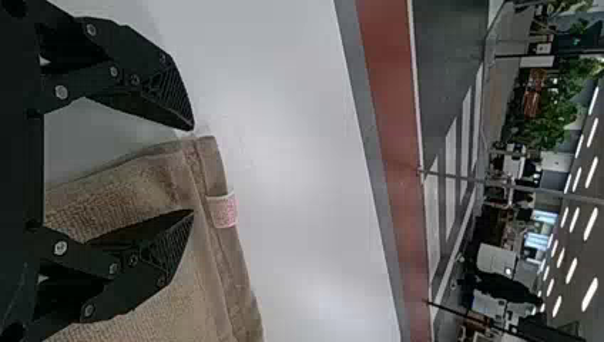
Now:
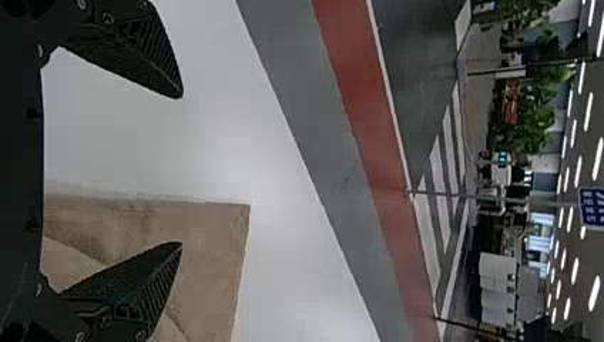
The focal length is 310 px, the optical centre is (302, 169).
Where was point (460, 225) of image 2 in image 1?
[465, 214]
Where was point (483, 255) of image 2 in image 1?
[483, 246]
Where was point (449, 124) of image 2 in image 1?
[468, 107]
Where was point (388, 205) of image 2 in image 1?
[398, 183]
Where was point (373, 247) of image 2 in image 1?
[379, 224]
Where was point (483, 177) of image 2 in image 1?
[494, 168]
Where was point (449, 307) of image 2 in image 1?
[443, 293]
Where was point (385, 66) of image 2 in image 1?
[414, 30]
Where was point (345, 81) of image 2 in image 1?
[370, 38]
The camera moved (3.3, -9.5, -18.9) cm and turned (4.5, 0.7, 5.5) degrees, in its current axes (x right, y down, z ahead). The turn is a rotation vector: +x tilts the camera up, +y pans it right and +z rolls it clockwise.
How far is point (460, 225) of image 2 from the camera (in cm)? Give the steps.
Same point in image 1: (465, 214)
Lens distortion: small
With the camera's turn undone = (465, 214) rotated by (-4.5, -0.7, -5.5) degrees = (467, 223)
Disparity in x = 467 - 460 = 7 px, too small to triangulate
Depth ≈ 696.4 cm
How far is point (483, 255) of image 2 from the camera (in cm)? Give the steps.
Same point in image 1: (483, 246)
Lens distortion: small
With the camera's turn undone = (483, 246) rotated by (-4.5, -0.7, -5.5) degrees = (489, 254)
Disparity in x = 489 - 483 = 6 px, too small to triangulate
Depth ≈ 759.2 cm
